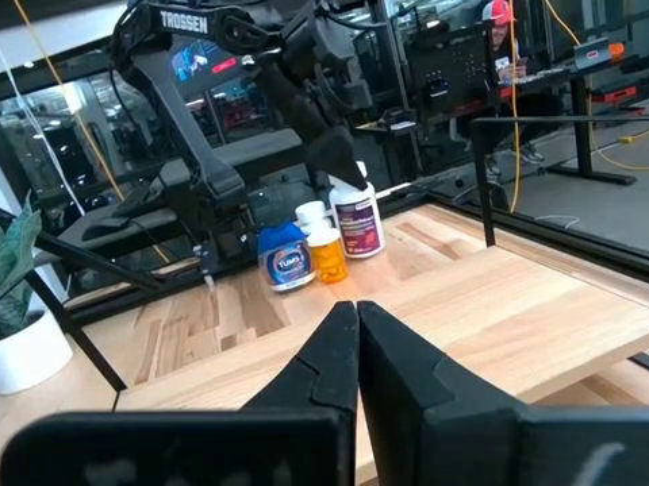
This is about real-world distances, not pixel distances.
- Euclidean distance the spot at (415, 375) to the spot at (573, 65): 10.1 ft.
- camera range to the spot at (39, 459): 0.1 ft.
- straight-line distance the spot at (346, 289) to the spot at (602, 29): 13.7 ft.
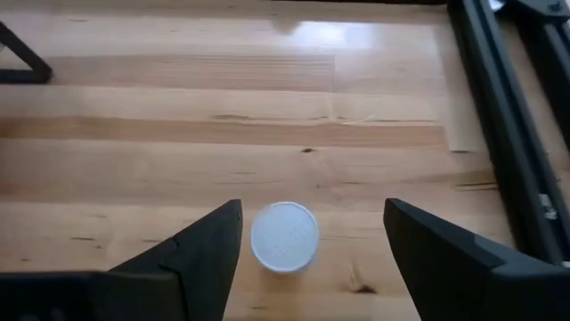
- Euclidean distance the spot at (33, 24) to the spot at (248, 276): 0.9 ft.
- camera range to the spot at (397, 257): 0.3 ft.
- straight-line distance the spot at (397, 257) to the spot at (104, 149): 0.6 ft.
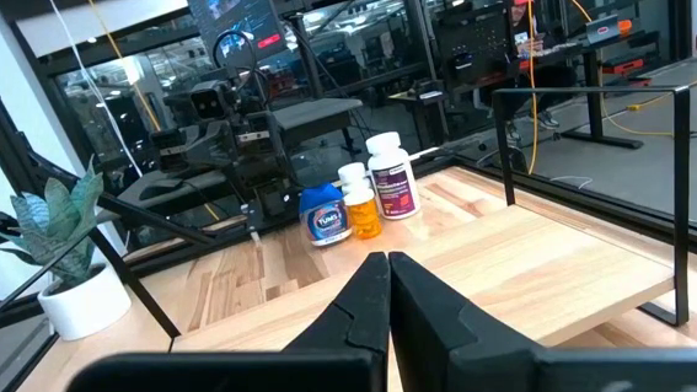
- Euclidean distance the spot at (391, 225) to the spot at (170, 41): 10.8 ft.
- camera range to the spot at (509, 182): 1.6 ft.
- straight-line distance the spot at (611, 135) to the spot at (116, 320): 11.1 ft.
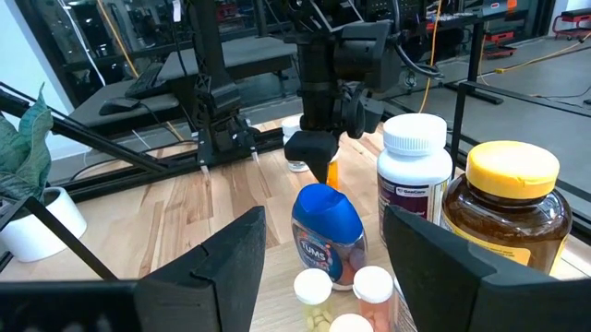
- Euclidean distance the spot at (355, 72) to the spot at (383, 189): 0.5 ft.
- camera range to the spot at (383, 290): 0.6 ft.
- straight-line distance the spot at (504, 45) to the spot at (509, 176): 14.8 ft.
